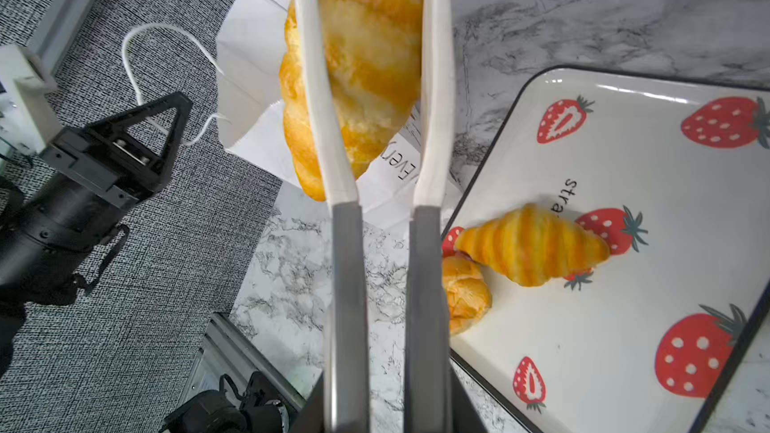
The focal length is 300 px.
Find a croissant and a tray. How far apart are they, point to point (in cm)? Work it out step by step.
Croissant: at (534, 246), depth ≈ 29.7 cm
Tray: at (647, 155), depth ≈ 30.7 cm
Offset across the image ≈ 14.8 cm
Depth offset = 30.7 - 29.7 = 1.0 cm
Total distance = √(offset across the image² + depth offset²) = √(14.8² + 1.0²) = 14.8 cm
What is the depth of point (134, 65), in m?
0.52
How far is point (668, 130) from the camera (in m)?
0.30
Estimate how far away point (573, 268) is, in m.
0.29
